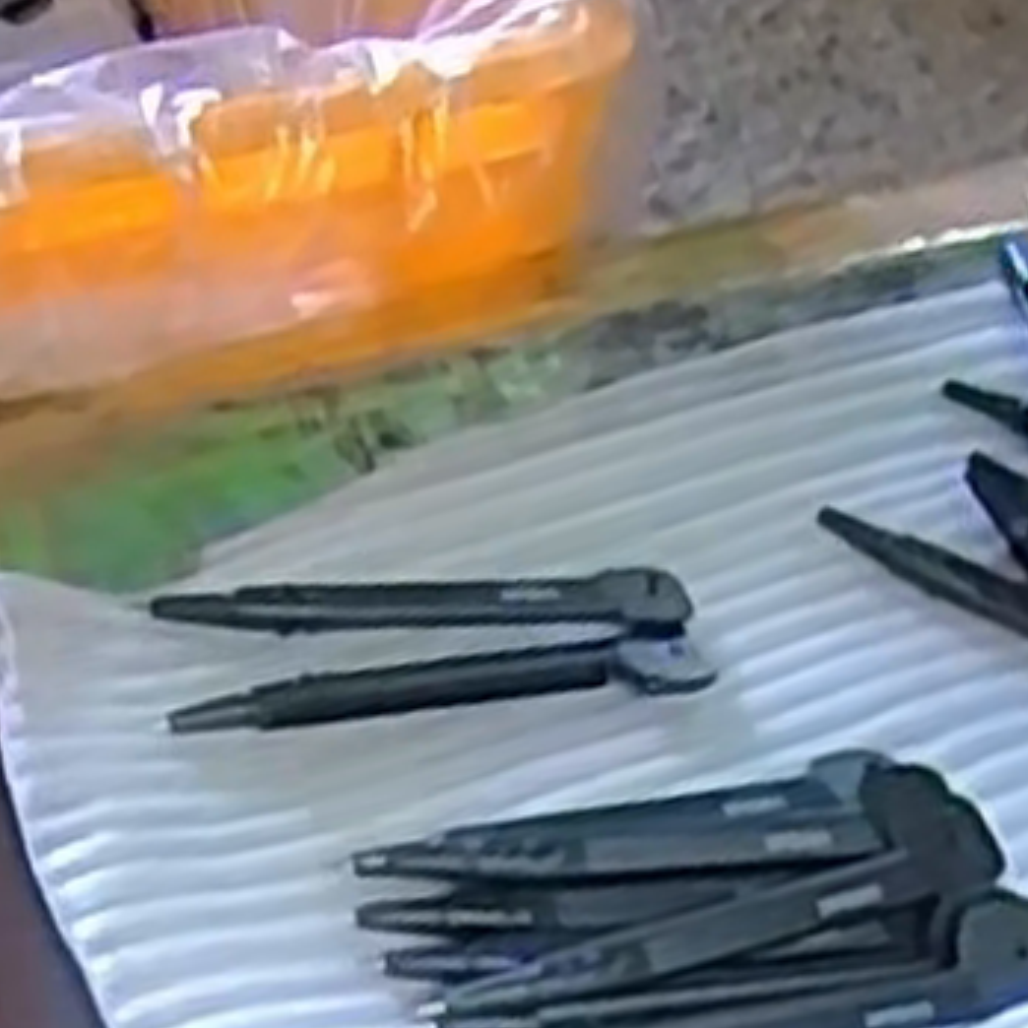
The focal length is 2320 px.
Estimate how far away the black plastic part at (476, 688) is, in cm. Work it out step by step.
Endpoints: (173, 709), (710, 661)
Physical size ≈ 9.6 cm
Size in the image = √((710 - 173)² + (709 - 661)²) = 539 px
Distance from the camera = focal length · physical size / size in the image = 2320 · 9.6 / 539 = 41.3 cm
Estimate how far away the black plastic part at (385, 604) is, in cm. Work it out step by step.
Endpoints: (149, 600), (692, 600)
Physical size ≈ 9.9 cm
Size in the image = 692 - 149 = 543 px
Distance from the camera = focal length · physical size / size in the image = 2320 · 9.9 / 543 = 42.3 cm
